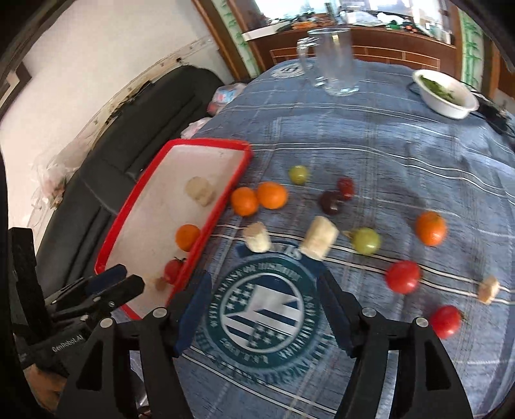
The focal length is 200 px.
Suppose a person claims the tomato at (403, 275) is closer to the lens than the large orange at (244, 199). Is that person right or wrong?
Right.
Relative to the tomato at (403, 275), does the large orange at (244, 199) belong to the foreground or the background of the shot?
The background.
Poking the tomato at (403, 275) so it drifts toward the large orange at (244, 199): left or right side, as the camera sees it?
Right.
